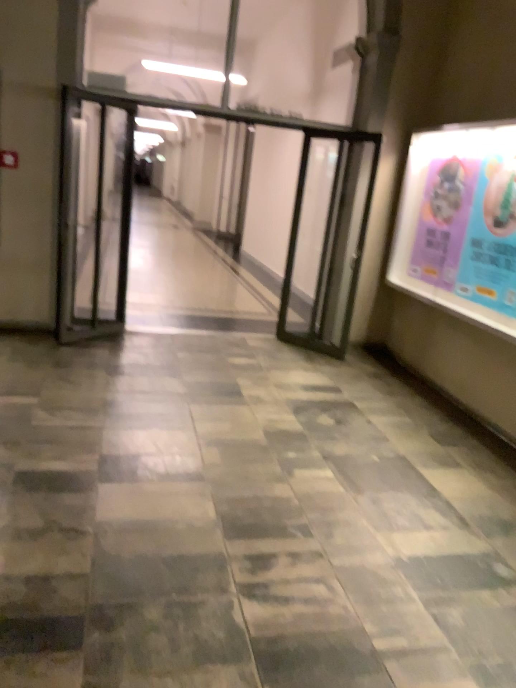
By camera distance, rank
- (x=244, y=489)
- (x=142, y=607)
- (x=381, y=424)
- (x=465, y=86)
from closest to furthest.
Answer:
1. (x=142, y=607)
2. (x=244, y=489)
3. (x=381, y=424)
4. (x=465, y=86)

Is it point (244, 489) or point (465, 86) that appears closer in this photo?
point (244, 489)

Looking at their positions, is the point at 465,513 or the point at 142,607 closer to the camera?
the point at 142,607

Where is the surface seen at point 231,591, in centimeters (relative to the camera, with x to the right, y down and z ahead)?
(-10, 102, 232)

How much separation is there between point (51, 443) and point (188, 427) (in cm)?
86

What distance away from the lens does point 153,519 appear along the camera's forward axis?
274 cm

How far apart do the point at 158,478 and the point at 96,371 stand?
5.52ft

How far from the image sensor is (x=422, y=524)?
9.80 feet

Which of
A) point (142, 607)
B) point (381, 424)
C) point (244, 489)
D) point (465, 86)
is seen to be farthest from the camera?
point (465, 86)

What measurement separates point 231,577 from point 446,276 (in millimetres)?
3383

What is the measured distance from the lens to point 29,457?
3145mm

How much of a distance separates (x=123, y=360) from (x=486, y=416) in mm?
2932

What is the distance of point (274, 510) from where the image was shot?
9.66ft

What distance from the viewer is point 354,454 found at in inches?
146

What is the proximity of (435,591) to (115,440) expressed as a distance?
195 centimetres

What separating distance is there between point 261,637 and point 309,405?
95.0 inches

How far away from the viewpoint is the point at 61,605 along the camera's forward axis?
7.01 feet

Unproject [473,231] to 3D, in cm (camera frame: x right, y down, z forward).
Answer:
(174, -85, 465)

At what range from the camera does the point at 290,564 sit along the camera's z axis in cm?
254

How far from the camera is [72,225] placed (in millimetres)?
4840

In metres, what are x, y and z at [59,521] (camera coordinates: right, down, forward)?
(-0.90, 0.84, 2.62)

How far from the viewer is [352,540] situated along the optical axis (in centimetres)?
277
